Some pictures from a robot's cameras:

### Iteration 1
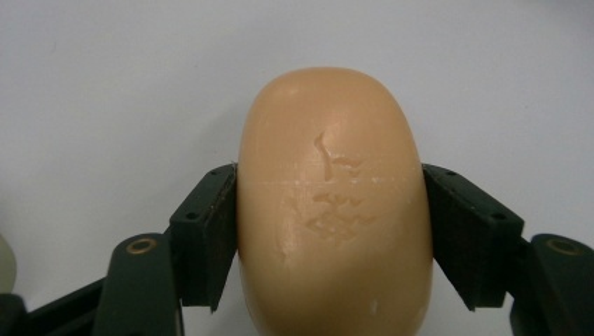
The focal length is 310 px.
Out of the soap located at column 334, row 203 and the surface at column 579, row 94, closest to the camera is the soap located at column 334, row 203.
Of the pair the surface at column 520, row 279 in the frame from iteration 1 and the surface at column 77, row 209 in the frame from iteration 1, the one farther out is the surface at column 77, row 209 in the frame from iteration 1.

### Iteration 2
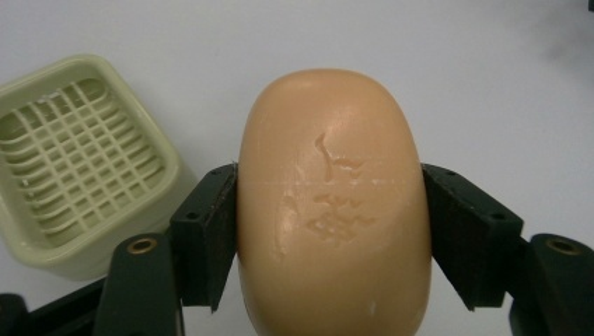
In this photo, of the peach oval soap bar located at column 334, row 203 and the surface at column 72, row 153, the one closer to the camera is the peach oval soap bar located at column 334, row 203.
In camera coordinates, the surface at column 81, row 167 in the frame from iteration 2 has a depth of 6.9 in.
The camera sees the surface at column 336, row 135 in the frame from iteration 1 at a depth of 3.2 in.
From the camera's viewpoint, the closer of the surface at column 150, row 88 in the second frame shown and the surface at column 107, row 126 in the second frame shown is the surface at column 107, row 126 in the second frame shown.
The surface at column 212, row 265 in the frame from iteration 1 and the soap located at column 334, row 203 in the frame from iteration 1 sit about 1.3 in from each other.
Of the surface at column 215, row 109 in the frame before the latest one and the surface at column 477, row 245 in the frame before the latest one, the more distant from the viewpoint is the surface at column 215, row 109 in the frame before the latest one.
